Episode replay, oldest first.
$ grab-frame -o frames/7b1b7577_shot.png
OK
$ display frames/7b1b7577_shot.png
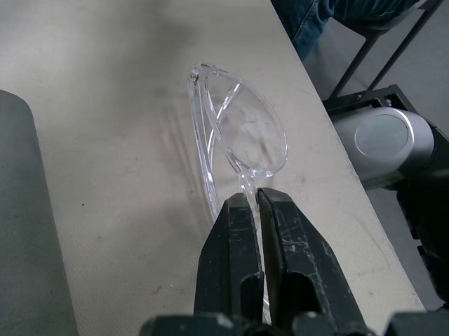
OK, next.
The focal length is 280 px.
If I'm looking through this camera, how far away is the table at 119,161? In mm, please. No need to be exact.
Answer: around 132 mm
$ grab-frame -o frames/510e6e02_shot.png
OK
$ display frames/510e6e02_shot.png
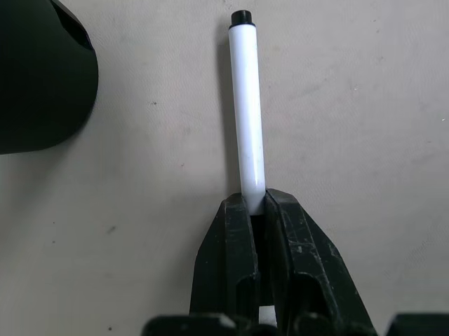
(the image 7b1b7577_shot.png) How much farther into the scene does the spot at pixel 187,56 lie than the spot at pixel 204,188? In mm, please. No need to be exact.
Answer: around 30 mm
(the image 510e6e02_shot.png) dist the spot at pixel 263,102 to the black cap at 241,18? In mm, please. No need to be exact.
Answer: around 30 mm
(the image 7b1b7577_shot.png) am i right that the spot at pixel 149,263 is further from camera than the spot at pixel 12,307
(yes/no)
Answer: yes
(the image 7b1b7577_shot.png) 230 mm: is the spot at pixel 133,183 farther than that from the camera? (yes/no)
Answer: no
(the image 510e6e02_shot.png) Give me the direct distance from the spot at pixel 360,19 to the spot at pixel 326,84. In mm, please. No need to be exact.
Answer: around 26 mm
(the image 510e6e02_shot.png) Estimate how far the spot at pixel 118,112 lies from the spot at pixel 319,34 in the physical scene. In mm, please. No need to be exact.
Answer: around 82 mm
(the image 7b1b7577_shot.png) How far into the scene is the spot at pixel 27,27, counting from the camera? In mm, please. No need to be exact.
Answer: around 156 mm
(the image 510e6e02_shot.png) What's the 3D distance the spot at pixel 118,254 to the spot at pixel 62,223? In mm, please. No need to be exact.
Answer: around 27 mm
